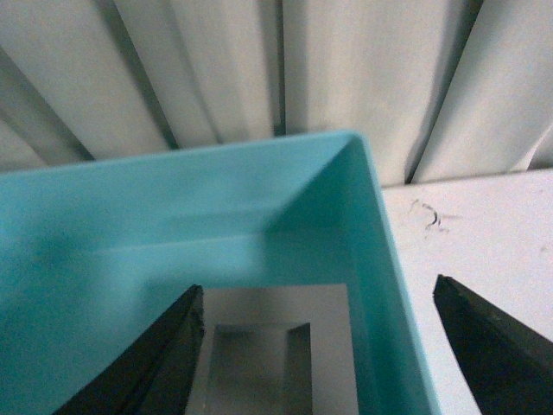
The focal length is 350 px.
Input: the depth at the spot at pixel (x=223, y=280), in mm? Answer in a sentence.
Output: From the viewpoint of this photo, the spot at pixel (x=223, y=280) is 288 mm away.
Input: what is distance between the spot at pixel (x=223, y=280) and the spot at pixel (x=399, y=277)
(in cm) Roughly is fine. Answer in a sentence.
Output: The distance separating the spot at pixel (x=223, y=280) and the spot at pixel (x=399, y=277) is roughly 16 cm.
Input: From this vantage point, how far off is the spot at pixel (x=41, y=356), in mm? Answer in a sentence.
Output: The spot at pixel (x=41, y=356) lies at roughly 274 mm from the camera.
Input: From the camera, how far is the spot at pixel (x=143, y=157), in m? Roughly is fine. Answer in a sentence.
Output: The camera is separated from the spot at pixel (x=143, y=157) by 0.24 m.
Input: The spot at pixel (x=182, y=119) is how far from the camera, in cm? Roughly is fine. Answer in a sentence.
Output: The estimated depth of the spot at pixel (x=182, y=119) from the camera is 24 cm.
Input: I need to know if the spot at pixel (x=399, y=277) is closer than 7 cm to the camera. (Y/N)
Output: N
